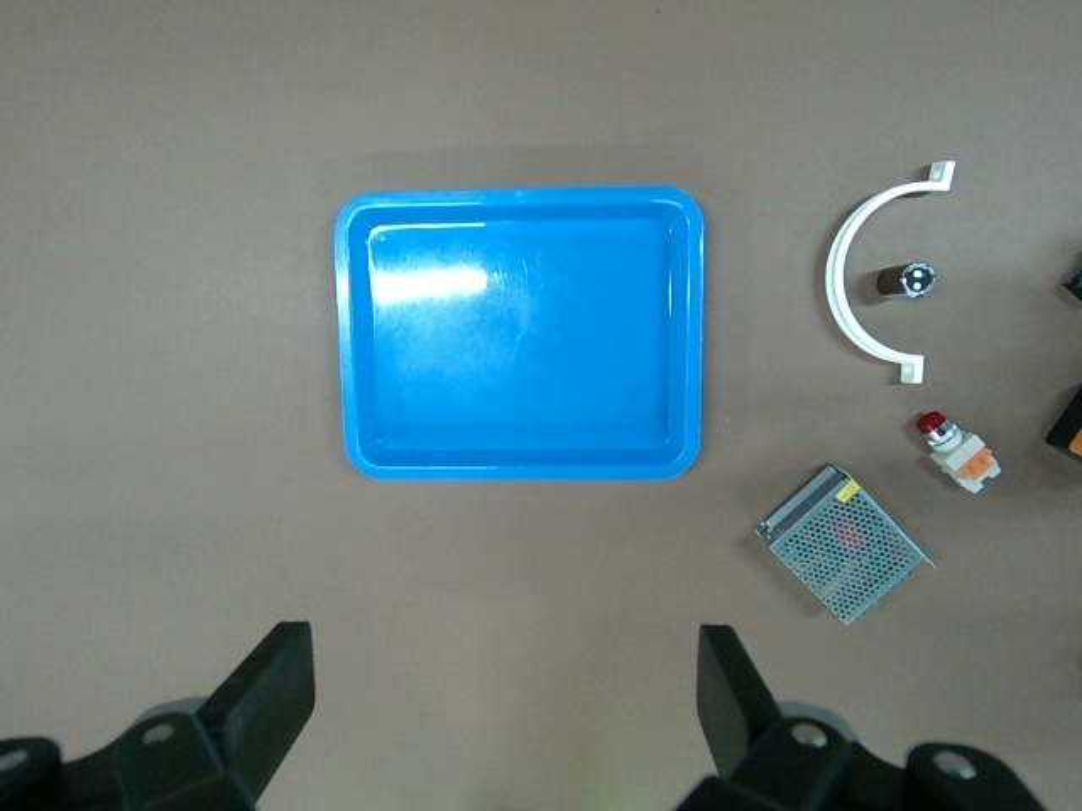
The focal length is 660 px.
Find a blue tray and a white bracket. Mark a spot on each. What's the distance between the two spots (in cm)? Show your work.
Blue tray: at (519, 328), depth ≈ 62.4 cm
White bracket: at (940, 173), depth ≈ 57.1 cm
Offset across the image ≈ 39.5 cm
Depth offset = 62.4 - 57.1 = 5.3 cm
Total distance = sqrt(offset across the image^2 + depth offset^2) = sqrt(39.5^2 + 5.3^2) = 39.9 cm
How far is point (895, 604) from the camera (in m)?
0.649
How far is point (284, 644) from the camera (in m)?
0.137
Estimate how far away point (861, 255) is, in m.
0.604
